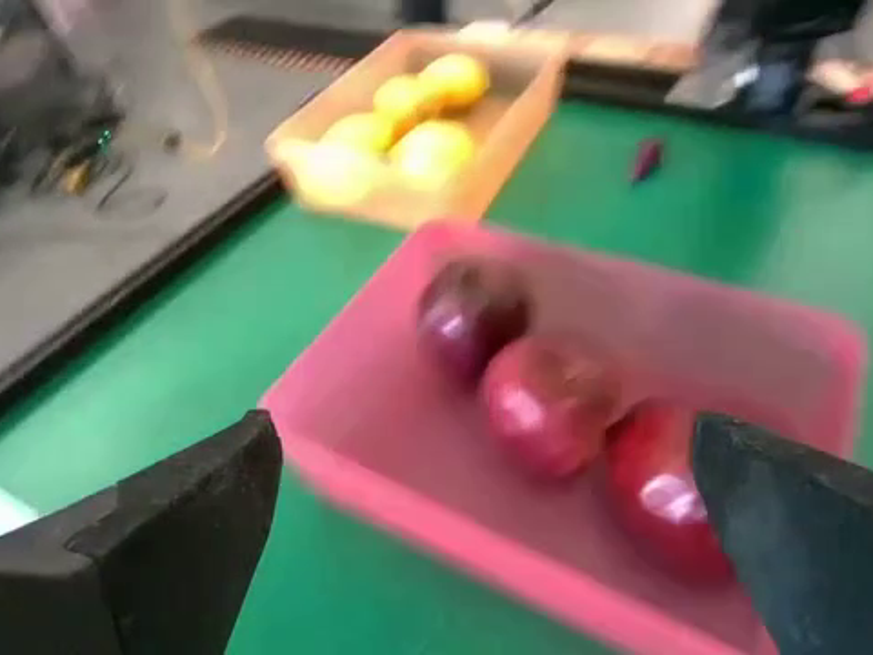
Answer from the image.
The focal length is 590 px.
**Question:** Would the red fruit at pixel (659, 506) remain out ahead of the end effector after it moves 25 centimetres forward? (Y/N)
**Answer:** N

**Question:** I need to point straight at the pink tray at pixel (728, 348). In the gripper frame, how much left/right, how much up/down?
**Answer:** Right by 15.6 centimetres / down by 6.7 centimetres

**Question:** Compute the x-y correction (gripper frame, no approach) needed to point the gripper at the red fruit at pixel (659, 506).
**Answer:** Right by 8.4 centimetres / down by 9.8 centimetres

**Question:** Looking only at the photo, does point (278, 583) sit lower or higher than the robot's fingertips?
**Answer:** Lower

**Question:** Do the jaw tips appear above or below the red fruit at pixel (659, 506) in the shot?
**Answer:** Above

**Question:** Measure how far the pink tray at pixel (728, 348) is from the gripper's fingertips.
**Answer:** 27.6 centimetres

